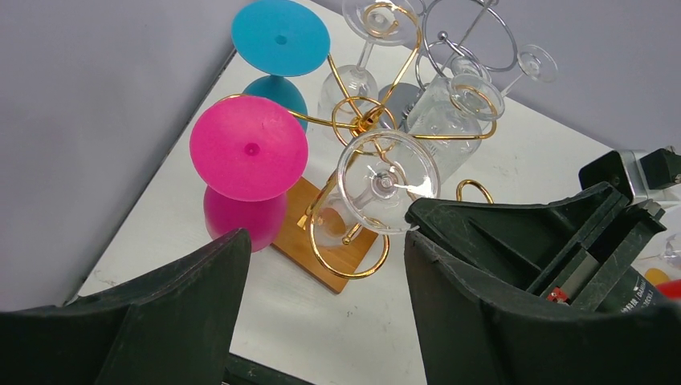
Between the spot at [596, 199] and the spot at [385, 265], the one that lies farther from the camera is the spot at [385, 265].
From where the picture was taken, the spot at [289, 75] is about 0.253m away.
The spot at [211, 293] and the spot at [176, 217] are 0.478m apart.
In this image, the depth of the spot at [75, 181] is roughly 0.396m.
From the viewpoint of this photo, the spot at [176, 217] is 0.533m away.
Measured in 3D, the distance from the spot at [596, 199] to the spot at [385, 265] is 0.406m.
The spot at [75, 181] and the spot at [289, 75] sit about 0.312m from each other.
